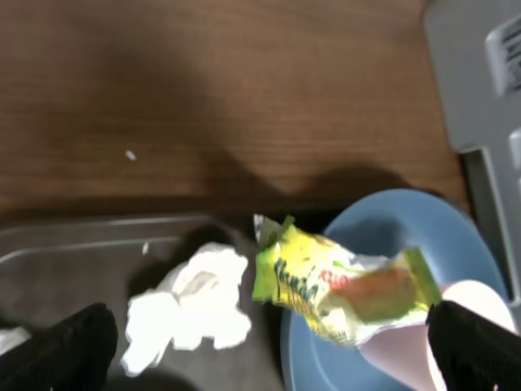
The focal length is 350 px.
Operator: how far r the fingers from the plate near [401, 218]
[millimetres] Roughly is fine. Tell me briefly.
Robot: Straight-line range from the fingertips to the plate: 218 mm.
